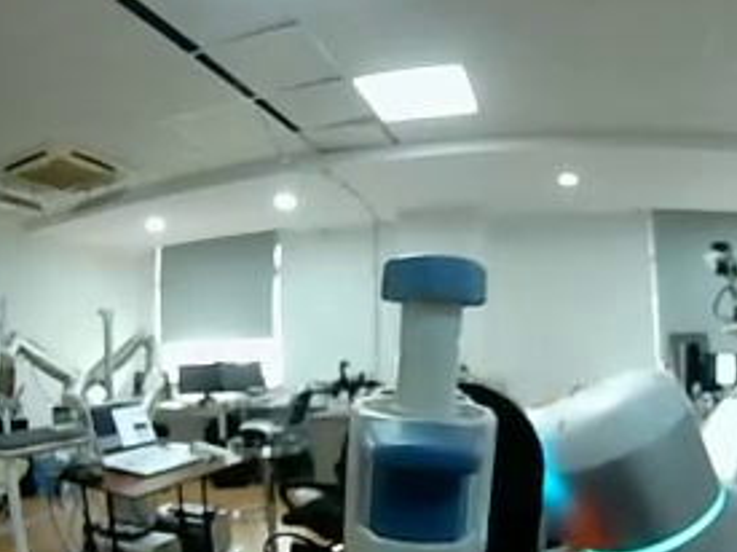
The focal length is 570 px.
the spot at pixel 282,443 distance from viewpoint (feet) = 8.2
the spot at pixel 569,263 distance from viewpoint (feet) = 16.5
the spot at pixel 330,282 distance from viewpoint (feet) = 18.5
